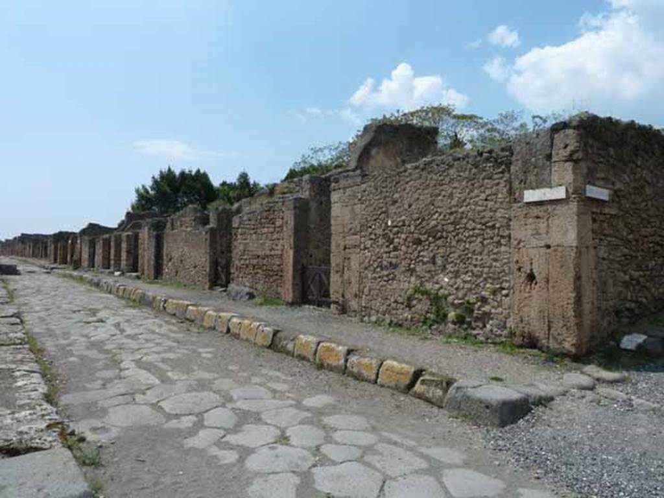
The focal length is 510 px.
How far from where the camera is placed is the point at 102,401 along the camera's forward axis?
4328 millimetres

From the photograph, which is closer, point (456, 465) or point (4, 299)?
point (456, 465)

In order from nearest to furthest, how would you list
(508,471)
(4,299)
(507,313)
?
(508,471) → (507,313) → (4,299)

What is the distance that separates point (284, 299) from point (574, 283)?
669cm

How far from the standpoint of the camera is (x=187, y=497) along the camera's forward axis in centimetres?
265

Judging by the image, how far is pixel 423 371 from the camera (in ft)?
15.6

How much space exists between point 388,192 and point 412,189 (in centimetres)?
63

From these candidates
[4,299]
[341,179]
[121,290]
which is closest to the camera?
[341,179]

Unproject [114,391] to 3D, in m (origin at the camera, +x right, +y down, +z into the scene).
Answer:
(-1.97, 1.30, 4.62)

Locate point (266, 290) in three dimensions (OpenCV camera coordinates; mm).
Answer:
(-1552, 971, 12023)

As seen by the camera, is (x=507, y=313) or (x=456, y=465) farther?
(x=507, y=313)

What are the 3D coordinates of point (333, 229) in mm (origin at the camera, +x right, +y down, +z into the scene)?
(31, -376, 9695)

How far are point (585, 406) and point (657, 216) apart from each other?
398 centimetres

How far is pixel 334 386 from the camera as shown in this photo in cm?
505

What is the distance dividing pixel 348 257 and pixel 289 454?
6.21 metres

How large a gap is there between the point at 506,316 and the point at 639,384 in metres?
1.73

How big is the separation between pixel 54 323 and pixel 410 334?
5989 millimetres

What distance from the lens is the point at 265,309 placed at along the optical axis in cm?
1027

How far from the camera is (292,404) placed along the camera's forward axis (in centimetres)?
436

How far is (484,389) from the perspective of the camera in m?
4.18

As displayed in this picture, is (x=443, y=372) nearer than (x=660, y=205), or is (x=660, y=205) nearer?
(x=443, y=372)

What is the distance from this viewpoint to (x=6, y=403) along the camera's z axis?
3750 millimetres

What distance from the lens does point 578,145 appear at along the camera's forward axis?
5.78 meters
